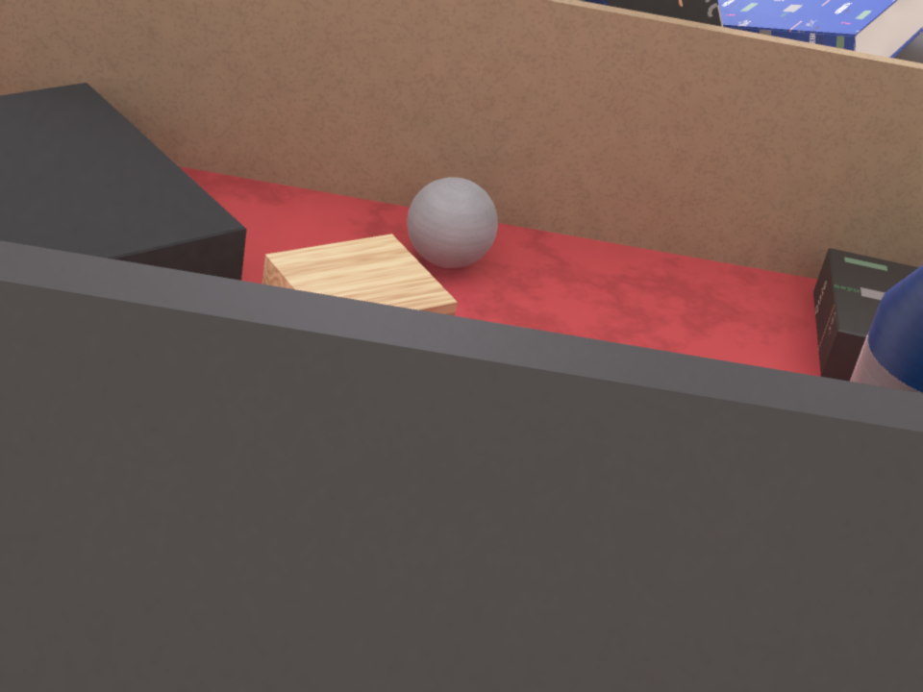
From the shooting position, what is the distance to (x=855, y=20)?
83.7 cm

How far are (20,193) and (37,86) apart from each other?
0.122m

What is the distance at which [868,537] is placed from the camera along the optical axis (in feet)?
1.523

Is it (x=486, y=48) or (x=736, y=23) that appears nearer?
(x=486, y=48)

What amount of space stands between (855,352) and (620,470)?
0.289 metres

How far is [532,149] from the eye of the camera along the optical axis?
76.5cm

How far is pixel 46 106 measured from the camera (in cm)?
72.7

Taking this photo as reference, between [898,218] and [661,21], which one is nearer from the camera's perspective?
[661,21]

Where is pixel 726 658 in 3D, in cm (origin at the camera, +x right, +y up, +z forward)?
(8.4, -9.9, 49.4)

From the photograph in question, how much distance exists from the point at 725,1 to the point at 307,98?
27.3 centimetres

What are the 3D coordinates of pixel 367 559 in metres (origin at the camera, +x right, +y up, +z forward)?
(-0.029, -0.065, 0.478)

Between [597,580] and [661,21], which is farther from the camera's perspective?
[661,21]

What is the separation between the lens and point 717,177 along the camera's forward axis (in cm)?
76.8

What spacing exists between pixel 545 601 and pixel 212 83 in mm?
371

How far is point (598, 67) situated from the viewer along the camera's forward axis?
0.740m

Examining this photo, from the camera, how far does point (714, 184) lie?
2.527 ft

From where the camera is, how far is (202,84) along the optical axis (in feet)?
2.481
